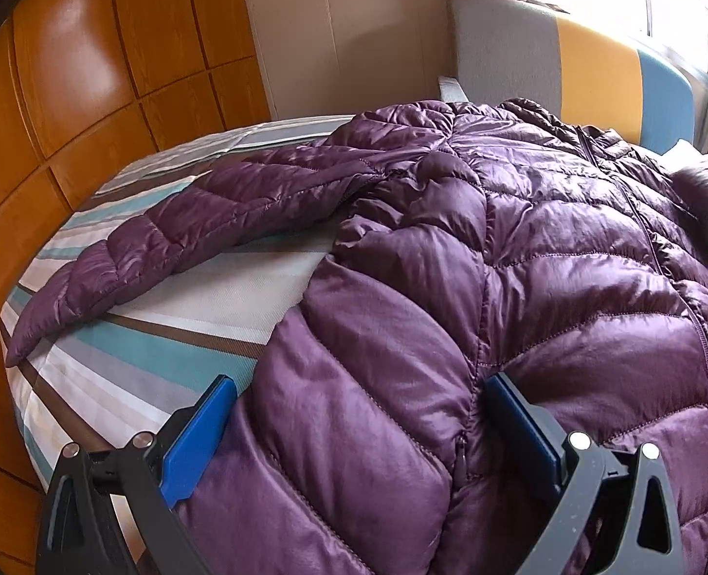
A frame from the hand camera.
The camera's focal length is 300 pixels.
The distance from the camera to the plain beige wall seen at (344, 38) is 37.1 in.
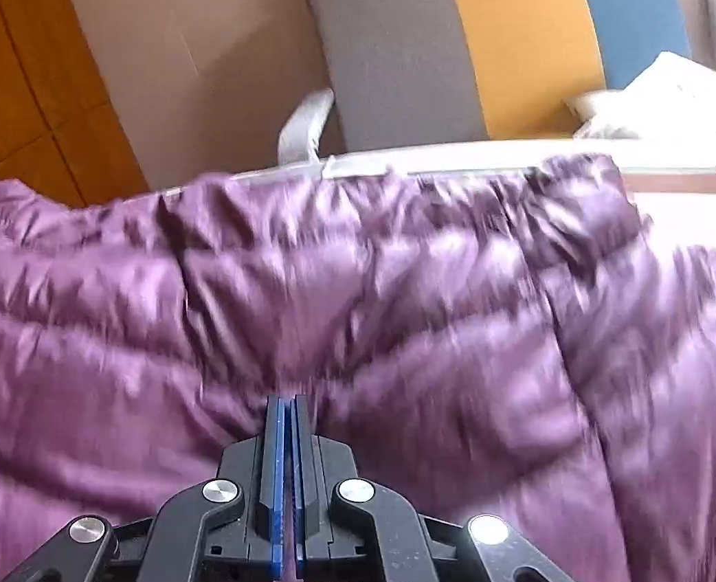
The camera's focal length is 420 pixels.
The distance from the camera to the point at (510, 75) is 35.6 in.
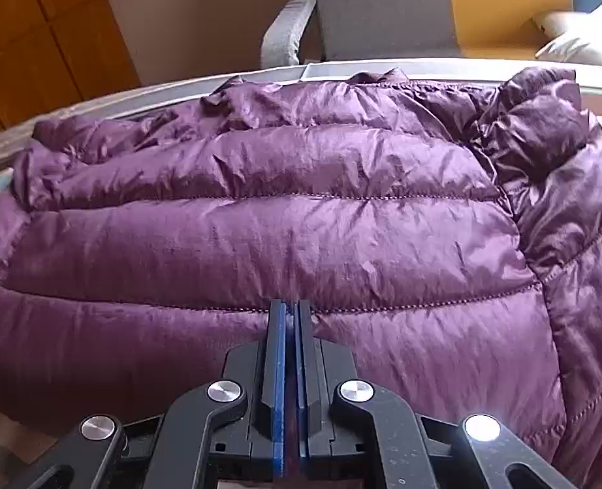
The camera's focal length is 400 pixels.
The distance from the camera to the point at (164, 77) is 61.0 in.
